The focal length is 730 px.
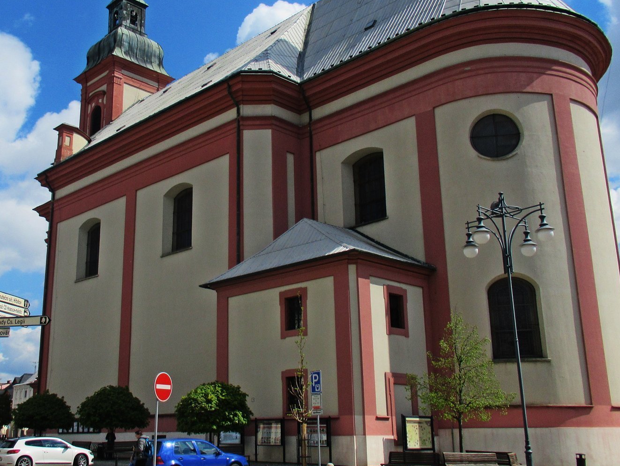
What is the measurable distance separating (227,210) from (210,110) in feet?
15.2

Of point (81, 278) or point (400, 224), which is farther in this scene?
point (81, 278)

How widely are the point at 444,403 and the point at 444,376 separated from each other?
8.44 feet

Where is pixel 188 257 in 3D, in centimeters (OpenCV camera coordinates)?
(-503, 101, 2979)

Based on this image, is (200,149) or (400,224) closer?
(400,224)

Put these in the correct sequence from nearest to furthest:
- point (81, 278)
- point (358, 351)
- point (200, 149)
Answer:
point (358, 351)
point (200, 149)
point (81, 278)

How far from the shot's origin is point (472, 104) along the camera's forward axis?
24425mm

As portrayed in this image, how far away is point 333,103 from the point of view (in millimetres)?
28413

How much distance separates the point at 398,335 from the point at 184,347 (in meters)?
9.83

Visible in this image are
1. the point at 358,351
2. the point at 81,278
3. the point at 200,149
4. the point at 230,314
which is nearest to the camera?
the point at 358,351

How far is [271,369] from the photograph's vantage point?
23.1 meters

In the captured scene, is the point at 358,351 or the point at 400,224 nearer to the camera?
the point at 358,351

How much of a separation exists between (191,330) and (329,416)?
369 inches

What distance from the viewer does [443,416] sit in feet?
65.8

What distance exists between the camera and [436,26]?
25.0m

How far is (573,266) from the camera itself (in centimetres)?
2270

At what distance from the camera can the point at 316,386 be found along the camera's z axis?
1579 centimetres

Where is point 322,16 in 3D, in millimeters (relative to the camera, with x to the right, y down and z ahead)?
(555, -10211, 34397)

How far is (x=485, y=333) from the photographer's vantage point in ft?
74.2

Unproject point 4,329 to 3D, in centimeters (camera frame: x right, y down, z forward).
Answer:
(-317, 100, 732)

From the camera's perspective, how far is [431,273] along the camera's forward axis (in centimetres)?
2402

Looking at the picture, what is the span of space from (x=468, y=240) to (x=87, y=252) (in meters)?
25.4

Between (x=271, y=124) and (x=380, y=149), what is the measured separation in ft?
15.1
